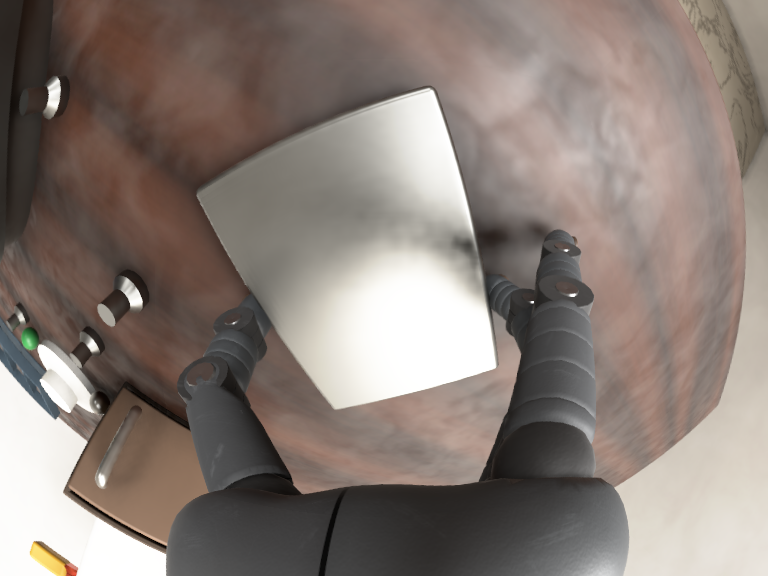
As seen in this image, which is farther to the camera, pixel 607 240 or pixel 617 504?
pixel 607 240

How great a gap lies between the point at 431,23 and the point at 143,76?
134mm

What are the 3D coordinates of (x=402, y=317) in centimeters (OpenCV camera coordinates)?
(0.8, 1.3, 12.7)

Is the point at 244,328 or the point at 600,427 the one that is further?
the point at 600,427

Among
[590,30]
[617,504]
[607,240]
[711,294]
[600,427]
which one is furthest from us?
[600,427]

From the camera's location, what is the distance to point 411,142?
9.0cm

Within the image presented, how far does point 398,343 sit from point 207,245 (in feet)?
0.350

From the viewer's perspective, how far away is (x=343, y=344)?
5.29 inches

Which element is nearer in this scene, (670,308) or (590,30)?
(590,30)

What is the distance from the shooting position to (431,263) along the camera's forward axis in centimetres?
11.4

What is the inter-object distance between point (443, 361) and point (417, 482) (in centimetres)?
21.6

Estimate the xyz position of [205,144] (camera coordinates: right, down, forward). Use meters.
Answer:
(-0.079, -0.064, 0.102)

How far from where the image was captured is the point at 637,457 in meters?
0.347

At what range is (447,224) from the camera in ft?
0.347

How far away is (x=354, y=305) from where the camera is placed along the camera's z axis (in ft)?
0.405

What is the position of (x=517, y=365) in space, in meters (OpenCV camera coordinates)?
(0.087, 0.051, 0.172)

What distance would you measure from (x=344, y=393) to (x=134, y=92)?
19.7 centimetres

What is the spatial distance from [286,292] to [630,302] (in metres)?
0.212

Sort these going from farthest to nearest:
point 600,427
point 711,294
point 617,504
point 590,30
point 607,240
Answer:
point 600,427, point 711,294, point 607,240, point 590,30, point 617,504

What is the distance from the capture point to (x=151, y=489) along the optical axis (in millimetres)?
138

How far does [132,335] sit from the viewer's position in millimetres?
159

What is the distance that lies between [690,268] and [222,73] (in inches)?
12.52

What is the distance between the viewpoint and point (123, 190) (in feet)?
0.351
